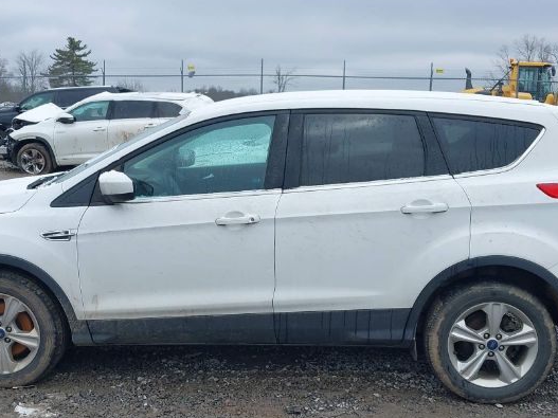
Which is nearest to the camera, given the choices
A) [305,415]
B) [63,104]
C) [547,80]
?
[305,415]

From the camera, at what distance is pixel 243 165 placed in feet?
13.8

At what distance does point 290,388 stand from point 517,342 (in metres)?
1.38

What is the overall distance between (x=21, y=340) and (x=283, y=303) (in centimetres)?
162

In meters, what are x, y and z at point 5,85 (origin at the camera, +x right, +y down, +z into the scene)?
(-11.70, -5.31, 29.48)

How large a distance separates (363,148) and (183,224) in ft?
3.80

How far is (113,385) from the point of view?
4.35m

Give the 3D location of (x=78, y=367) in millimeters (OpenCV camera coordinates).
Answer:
(-1325, 1050, 4611)

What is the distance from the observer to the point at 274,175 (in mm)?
4121

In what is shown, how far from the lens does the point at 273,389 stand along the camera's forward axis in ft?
14.1

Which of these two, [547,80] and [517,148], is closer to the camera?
[517,148]

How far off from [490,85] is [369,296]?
2578 centimetres

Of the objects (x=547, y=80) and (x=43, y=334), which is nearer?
(x=43, y=334)

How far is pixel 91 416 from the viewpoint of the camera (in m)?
3.96

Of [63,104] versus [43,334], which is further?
[63,104]

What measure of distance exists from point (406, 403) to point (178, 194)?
6.02ft

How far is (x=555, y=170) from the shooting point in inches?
159

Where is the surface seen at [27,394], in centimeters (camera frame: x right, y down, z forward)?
(-153, 112, 422)

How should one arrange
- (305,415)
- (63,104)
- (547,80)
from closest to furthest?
(305,415), (63,104), (547,80)

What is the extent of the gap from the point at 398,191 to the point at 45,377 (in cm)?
246

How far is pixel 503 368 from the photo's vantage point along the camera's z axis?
4.06 metres

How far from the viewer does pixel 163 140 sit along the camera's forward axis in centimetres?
423

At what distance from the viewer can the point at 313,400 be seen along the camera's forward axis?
4176 millimetres
